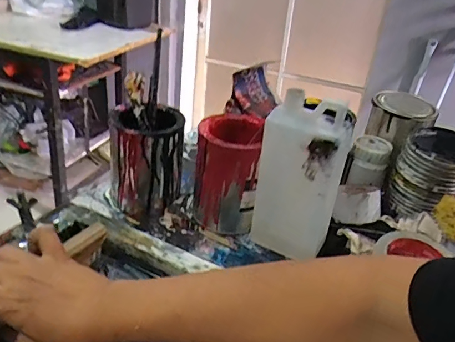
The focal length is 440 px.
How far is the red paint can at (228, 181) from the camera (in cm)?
63.0
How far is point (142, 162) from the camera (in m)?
0.619
